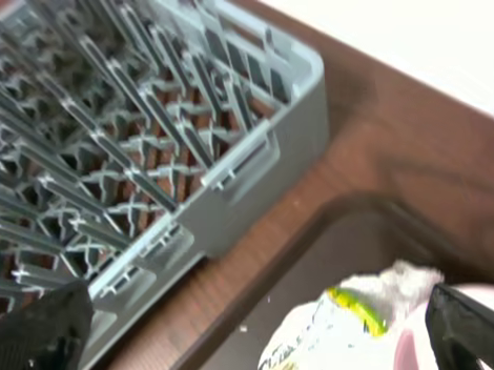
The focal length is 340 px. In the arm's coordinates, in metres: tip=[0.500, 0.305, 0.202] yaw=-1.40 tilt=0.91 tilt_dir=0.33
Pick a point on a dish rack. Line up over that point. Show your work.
Dish rack: pixel (125, 115)
Spot straight below the gripper: (299, 341)
Offset right in the picture ≈ -0.185 m
Offset up in the picture ≈ 0.233 m
Picture right, in the arm's axes = (cos(yaw), sin(yaw)) = (cos(-1.40), sin(-1.40)) = (0.170, -0.985)
Picture up, in the arm's axes = (-sin(yaw), cos(yaw)) = (0.985, 0.170)
Move = offset right · picture right + offset up · picture up = -0.185 · (0.170, -0.985) + 0.233 · (0.985, 0.170) = (0.198, 0.222) m
Goal = tip + move = (0.500, 0.305) + (0.198, 0.222) = (0.698, 0.527) m
Distance to move = √(0.198² + 0.222²) = 0.297 m
Lined up already (within 0.02 m)? 0.297 ≥ 0.02, so no
